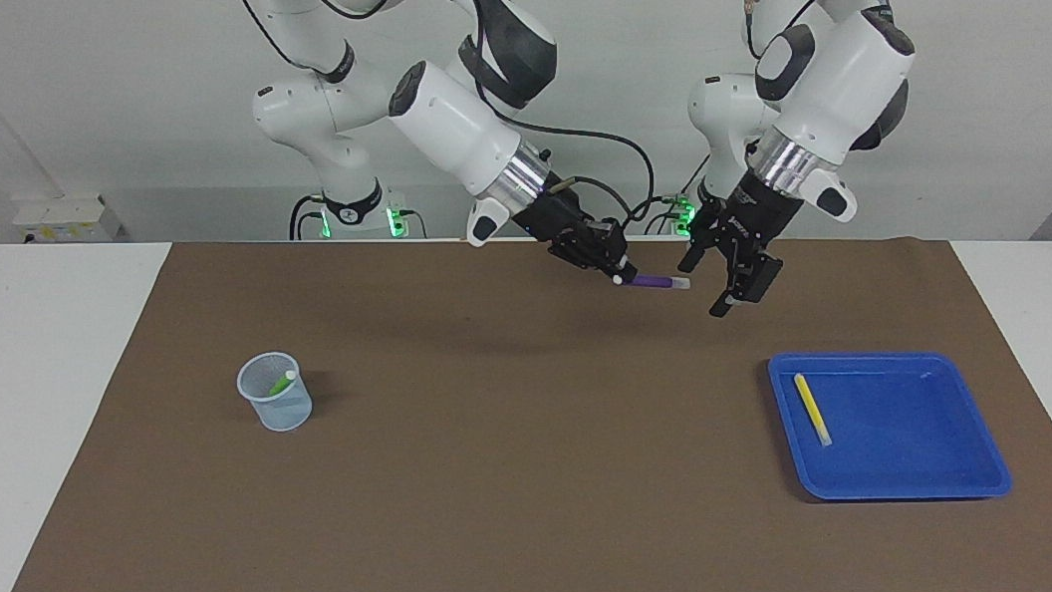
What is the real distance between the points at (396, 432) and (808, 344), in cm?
73.6
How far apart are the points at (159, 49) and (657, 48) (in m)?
1.253
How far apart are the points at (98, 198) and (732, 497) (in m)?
2.010
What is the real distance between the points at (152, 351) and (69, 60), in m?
1.009
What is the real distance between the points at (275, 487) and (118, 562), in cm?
22.2
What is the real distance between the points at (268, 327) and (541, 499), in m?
0.590
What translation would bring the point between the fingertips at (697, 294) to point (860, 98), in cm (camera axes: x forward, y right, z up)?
-19.4, 11.2, 17.4
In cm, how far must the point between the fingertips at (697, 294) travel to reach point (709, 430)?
29.1
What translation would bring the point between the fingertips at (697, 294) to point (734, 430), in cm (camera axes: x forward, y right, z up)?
19.9, 11.0, -20.0
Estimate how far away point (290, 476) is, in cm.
93.9
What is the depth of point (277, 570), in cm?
85.8
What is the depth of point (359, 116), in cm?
113.6
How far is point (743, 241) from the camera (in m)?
0.723
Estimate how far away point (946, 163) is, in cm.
191.5
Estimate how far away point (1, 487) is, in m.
0.919
